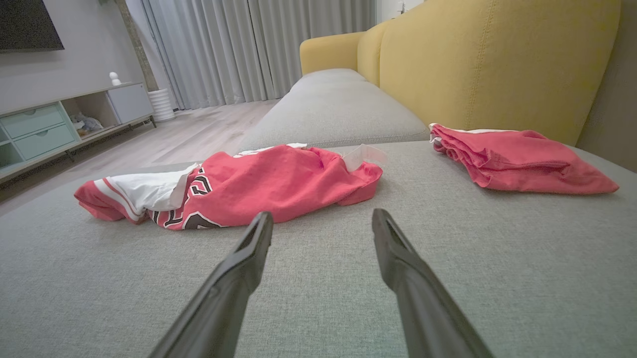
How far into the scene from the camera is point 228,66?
3372 mm

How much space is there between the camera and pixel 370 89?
1.103 meters

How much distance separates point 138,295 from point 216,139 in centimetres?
202.1

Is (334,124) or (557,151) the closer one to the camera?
(557,151)

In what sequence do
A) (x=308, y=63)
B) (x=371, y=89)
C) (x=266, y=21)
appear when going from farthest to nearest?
(x=266, y=21) → (x=308, y=63) → (x=371, y=89)

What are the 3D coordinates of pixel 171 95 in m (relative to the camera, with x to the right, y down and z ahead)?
(-2.176, -1.535, 3.580)

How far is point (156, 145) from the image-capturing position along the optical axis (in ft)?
6.876

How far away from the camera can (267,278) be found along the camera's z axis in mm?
207

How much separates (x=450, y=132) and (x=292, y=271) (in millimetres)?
295

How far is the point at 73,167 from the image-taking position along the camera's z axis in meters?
1.857

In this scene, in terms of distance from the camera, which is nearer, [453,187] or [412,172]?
[453,187]

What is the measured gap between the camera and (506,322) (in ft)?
0.526

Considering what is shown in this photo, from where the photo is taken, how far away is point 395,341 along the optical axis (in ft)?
0.524

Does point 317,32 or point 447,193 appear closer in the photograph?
point 447,193

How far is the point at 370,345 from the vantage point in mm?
159

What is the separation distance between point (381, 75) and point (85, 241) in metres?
1.511

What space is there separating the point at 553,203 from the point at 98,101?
311.1 cm

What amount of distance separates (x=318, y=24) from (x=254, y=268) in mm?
3766

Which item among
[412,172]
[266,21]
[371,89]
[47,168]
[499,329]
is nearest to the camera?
[499,329]

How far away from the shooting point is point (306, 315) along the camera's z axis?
7.03 inches

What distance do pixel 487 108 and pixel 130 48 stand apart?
377.3cm

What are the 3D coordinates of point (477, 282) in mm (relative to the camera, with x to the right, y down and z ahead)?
(121, 64, 185)

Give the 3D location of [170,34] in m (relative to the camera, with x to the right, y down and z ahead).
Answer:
(-1.978, -2.203, 3.189)
